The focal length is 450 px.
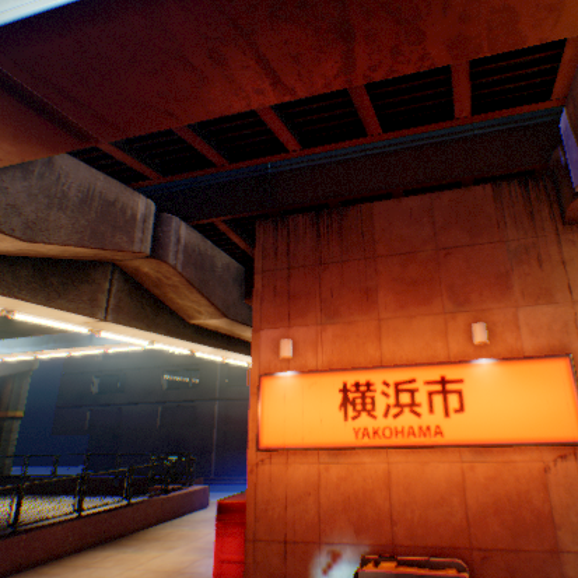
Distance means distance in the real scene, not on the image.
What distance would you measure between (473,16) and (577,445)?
25.7 ft

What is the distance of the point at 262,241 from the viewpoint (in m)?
12.1

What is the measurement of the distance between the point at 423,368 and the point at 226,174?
7.85 meters

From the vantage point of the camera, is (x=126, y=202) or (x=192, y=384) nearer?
(x=126, y=202)

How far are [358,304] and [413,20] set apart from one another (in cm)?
691

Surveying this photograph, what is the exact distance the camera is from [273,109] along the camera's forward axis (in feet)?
26.7

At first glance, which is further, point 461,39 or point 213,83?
point 213,83

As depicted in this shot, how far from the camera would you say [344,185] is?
1159 centimetres

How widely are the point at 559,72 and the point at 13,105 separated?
827cm

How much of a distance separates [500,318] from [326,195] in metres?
5.34

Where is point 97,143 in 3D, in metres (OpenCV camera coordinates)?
(-2.82, -2.21, 6.93)

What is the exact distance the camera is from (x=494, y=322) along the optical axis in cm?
925

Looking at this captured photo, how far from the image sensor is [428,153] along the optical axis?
428 inches

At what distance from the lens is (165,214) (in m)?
12.5

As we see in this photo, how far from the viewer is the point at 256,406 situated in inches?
431

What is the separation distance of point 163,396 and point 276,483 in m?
33.0

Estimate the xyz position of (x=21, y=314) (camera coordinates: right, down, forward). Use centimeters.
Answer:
(-604, 51, 1118)

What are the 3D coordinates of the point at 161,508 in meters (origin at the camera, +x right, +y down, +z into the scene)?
(-4.94, 8.70, 19.53)

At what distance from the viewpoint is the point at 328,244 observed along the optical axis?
11.3 metres

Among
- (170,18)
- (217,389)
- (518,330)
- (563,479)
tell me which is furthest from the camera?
(217,389)

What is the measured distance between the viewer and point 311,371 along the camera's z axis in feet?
34.2

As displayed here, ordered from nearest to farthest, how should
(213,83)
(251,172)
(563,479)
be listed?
(213,83) → (563,479) → (251,172)

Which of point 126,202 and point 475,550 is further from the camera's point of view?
point 126,202
